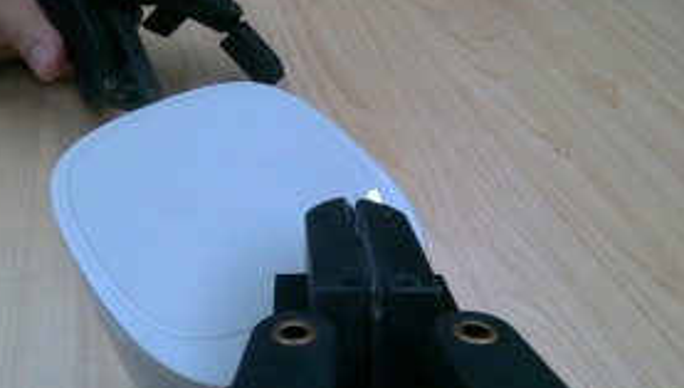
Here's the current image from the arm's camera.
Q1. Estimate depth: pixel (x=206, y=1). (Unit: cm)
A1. approx. 29.6 centimeters

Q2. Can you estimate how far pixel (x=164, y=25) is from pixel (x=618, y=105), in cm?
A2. approx. 29.7 centimeters

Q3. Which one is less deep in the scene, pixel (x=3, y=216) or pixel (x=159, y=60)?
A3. pixel (x=3, y=216)

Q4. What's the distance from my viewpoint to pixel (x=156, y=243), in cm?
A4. approx. 12.3 centimeters

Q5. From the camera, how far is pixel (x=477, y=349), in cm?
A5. approx. 6.8 centimeters

